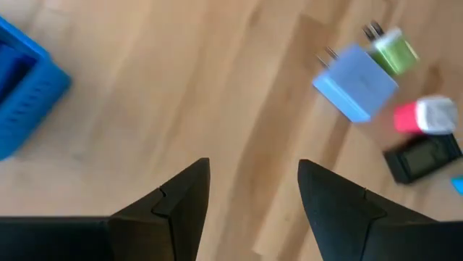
Input: Moving the lilac-blue plug block at (356, 90) horizontally to reach the blue tray at (25, 83): right or left?
Output: Left.
Input: Down or up — which way should the gripper shift in the frame to retreat from the lilac-blue plug block at (356, 90)?
Output: Down.
Input: To decrease the distance from the blue tray at (25, 83), which vertical direction in the image should the gripper take?
Output: Up.
